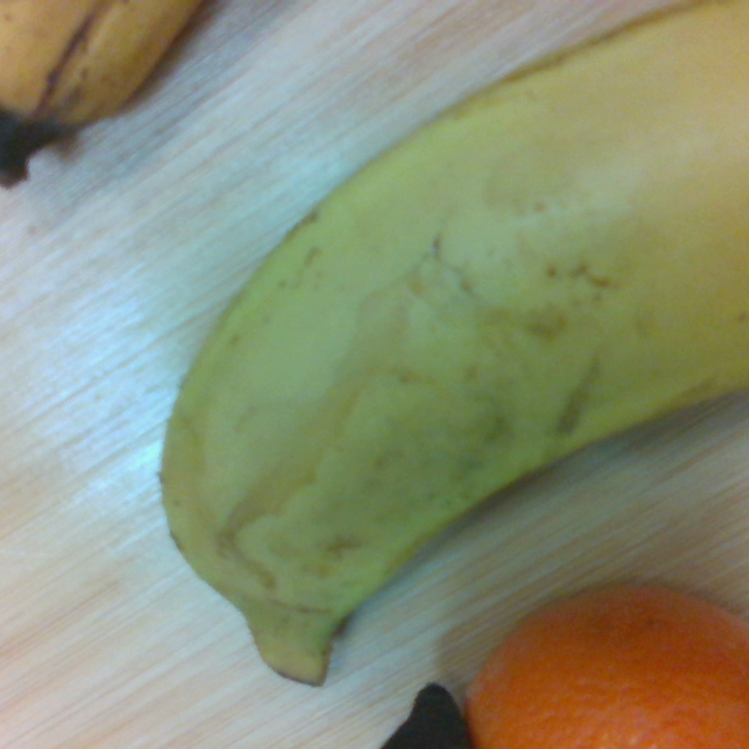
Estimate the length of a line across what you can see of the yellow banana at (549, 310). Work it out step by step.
True span ≈ 3.5 cm
Edges: (439, 119), (620, 431)
Apparent span = √((620 - 439)² + (431 - 119)²) = 361 px
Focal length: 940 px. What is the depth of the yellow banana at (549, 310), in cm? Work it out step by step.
Distance from the camera = focal length · true span / apparent span = 940 · 3.5 / 361 = 9.1 cm
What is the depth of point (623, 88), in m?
0.083
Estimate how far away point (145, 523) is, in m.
0.127
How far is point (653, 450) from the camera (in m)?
0.124
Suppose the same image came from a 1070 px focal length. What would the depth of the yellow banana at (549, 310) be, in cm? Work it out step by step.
Distance from the camera = focal length · true span / apparent span = 1070 · 3.5 / 361 = 10.4 cm
